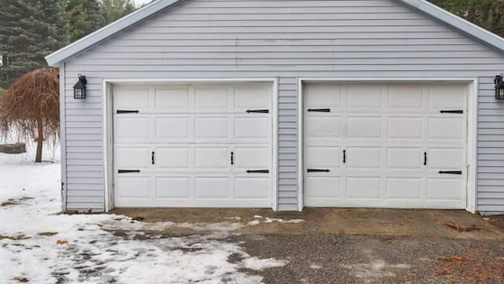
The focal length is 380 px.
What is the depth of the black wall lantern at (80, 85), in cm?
591.8
